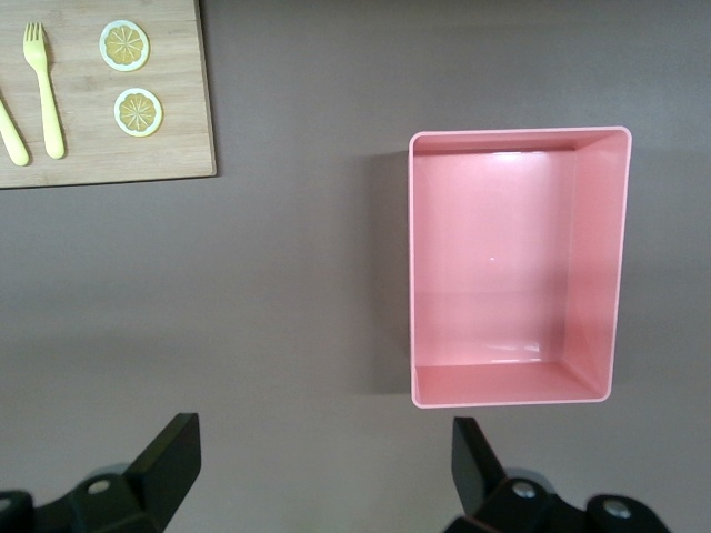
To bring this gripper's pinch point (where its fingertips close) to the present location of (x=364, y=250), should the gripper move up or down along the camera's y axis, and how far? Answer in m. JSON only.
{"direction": "up", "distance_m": 0.084}

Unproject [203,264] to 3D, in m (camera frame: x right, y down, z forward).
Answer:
(-0.211, -0.005, 0.587)

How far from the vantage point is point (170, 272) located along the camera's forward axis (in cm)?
58.9

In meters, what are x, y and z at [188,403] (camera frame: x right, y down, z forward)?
(-0.248, 0.198, 0.625)

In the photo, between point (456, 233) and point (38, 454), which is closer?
point (456, 233)

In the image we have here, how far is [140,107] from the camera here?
0.538m

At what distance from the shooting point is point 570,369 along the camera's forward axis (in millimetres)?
591

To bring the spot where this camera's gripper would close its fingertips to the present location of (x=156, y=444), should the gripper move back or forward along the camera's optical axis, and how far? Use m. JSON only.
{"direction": "back", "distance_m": 0.038}

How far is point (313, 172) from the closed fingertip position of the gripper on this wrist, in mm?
444

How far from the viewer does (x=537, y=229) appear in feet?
1.900

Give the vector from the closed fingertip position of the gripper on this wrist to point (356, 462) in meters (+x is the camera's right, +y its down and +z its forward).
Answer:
(0.007, 0.232, 0.480)

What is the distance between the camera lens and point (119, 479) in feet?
0.365

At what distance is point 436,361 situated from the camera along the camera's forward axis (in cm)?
61.3

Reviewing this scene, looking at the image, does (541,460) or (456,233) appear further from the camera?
(541,460)

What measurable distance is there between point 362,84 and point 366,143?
0.239 ft

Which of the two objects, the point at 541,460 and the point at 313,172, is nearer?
the point at 313,172

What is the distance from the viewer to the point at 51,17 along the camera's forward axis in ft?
1.708

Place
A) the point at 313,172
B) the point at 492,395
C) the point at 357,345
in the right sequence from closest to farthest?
the point at 492,395 → the point at 313,172 → the point at 357,345

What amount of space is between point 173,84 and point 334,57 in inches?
8.07

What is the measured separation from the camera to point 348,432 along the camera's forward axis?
63.4 centimetres

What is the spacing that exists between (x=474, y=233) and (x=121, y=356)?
0.527 metres

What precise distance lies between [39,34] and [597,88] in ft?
2.288

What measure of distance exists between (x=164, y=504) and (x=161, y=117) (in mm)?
529

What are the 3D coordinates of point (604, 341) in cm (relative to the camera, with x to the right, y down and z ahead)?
(29.9, 8.9, 51.7)

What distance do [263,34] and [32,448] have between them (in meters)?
0.678

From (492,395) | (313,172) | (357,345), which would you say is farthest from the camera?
(357,345)

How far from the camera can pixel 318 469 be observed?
0.646m
